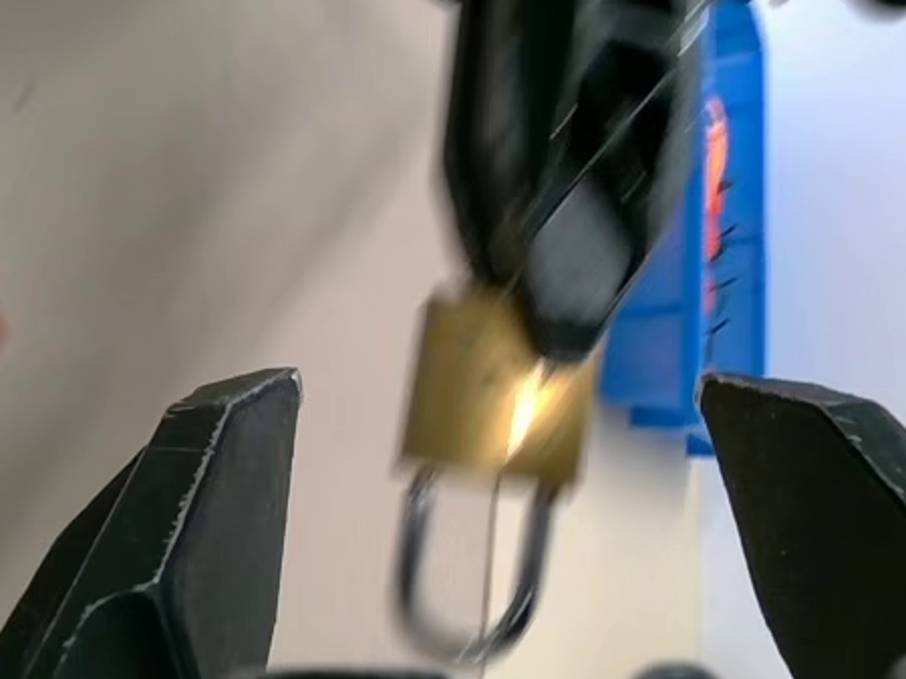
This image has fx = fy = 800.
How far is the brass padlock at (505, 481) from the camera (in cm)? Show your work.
Real size ≈ 2.0 cm
Edge pixels: (415, 466), (558, 491)
Size in the image = √((558 − 415)² + (491 − 466)²) = 145 px
Depth = focal length × real size ÷ size in the image = 800 × 2.0 ÷ 145 = 11.0 cm
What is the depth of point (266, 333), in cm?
21.8
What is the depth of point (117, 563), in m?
0.061
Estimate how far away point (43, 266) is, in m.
0.158
